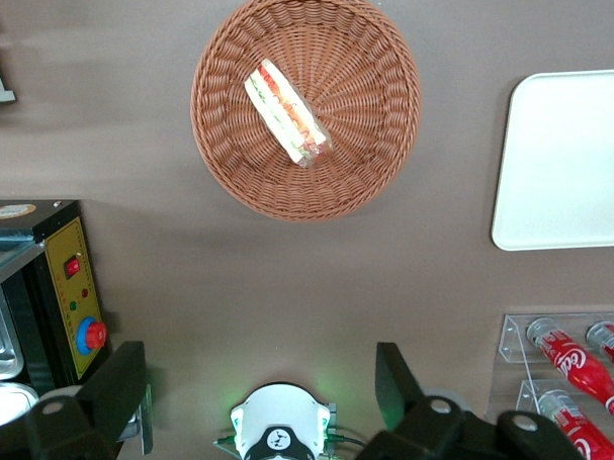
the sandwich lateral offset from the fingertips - Right by 0.8 centimeters
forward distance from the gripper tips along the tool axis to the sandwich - 33.6 centimeters
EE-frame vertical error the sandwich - Up by 13.0 centimeters
